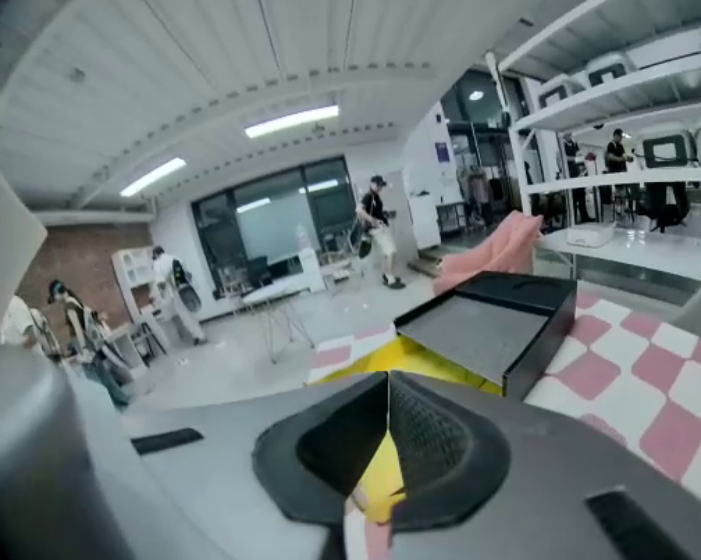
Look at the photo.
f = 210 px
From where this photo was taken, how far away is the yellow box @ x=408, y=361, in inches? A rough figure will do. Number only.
13
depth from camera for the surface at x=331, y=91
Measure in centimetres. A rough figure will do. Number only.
231
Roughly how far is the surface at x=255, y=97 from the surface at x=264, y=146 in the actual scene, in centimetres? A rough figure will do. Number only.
176
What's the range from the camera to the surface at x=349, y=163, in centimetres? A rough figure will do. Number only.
410
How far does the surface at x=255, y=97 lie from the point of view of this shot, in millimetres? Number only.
1940
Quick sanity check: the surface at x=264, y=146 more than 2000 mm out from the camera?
yes
